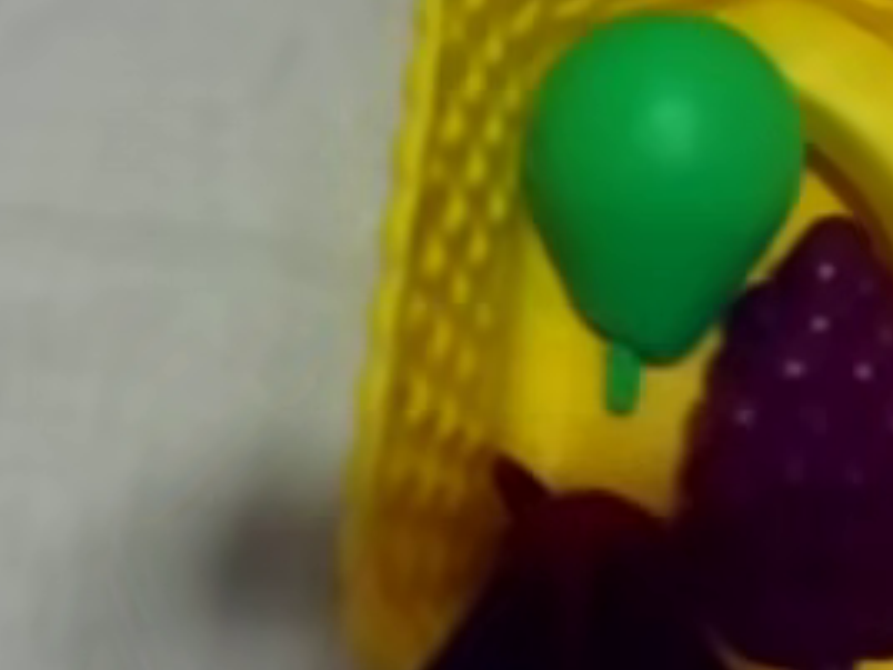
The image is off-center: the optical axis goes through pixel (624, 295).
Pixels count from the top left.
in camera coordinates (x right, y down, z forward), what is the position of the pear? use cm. (0.8, -2.8, 27.5)
